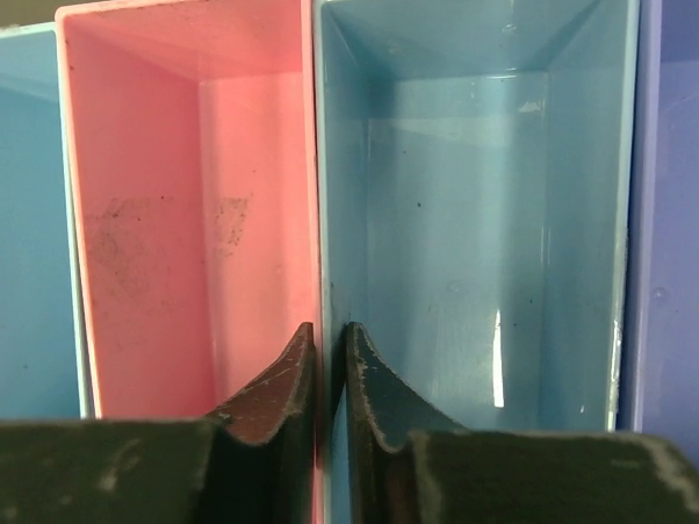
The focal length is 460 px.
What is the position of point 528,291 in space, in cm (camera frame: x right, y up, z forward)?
(6.6, -1.1, 16.9)

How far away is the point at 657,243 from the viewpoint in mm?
164

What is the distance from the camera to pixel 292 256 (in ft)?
0.609

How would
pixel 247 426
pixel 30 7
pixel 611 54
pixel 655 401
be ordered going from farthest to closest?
pixel 30 7, pixel 655 401, pixel 611 54, pixel 247 426

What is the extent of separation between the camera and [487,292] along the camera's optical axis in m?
0.172

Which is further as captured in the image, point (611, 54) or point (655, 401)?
point (655, 401)

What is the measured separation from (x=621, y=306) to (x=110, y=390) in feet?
0.502

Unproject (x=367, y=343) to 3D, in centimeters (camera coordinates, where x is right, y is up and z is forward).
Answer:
(0.5, -2.2, 12.2)

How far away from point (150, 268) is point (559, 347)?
14.4cm

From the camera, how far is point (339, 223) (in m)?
0.135

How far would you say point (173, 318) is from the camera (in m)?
0.174

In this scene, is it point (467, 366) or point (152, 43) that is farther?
point (467, 366)

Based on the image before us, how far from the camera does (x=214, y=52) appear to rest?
15.7 cm

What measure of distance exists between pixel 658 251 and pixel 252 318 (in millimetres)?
158

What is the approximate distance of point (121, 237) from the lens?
149 millimetres

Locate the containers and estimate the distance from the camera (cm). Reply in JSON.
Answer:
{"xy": [345, 162], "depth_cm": 14.1}

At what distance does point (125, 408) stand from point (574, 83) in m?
0.178

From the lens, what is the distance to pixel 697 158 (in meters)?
0.159
